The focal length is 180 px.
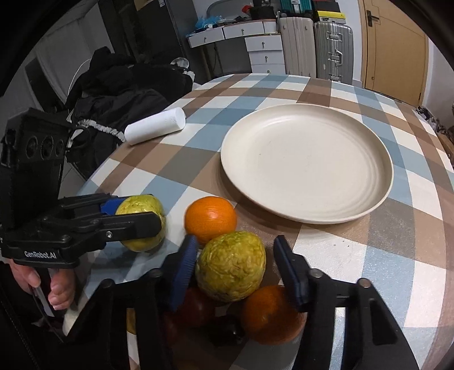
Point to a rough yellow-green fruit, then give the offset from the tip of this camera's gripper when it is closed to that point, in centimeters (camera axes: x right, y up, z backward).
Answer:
(231, 266), offset (-0.3, -0.3, 3.4)

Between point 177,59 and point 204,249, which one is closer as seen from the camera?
point 204,249

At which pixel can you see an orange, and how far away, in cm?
(210, 219), 13.3 cm

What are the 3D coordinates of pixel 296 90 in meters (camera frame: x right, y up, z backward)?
(0.146, 0.251, -0.341)

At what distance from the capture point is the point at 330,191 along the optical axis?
0.16 metres

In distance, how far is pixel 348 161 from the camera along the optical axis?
0.584 feet

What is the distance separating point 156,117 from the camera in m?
0.28

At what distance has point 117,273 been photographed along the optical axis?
153 millimetres

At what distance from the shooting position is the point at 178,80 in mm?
679

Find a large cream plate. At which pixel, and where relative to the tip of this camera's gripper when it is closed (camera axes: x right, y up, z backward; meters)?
(308,162), offset (0.085, 0.077, -0.061)

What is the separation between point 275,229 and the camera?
0.504 ft

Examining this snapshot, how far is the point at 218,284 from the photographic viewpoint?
0.308ft

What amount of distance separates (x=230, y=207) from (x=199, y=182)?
7.8 centimetres

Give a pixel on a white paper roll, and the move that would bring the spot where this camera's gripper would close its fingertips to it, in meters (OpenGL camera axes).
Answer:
(155, 125), offset (-0.151, 0.171, -0.157)

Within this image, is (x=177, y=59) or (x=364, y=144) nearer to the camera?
(x=364, y=144)

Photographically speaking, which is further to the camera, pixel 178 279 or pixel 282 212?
pixel 282 212

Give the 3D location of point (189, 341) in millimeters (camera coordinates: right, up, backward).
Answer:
(-37, -119, -104)

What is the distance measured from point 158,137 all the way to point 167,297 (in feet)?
1.05

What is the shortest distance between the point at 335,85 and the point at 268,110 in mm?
303

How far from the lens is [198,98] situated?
16.03 inches

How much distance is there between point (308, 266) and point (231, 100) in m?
0.38
